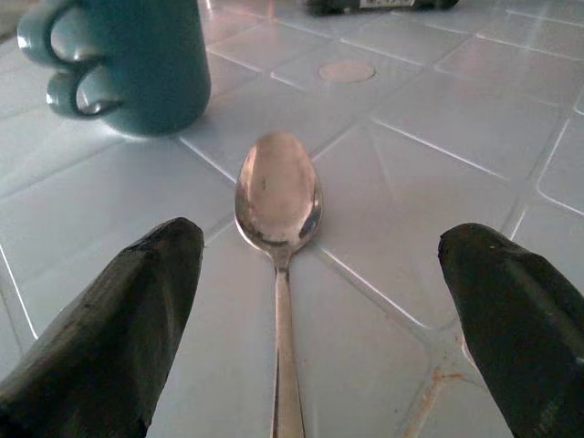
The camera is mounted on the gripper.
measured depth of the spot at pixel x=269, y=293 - 142 mm
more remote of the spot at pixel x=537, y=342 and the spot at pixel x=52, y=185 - the spot at pixel x=52, y=185
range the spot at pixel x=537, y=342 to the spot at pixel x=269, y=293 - 94 mm
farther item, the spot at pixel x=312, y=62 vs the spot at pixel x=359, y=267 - the spot at pixel x=312, y=62
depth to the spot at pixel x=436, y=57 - 321 mm
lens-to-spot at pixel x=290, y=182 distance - 181 mm
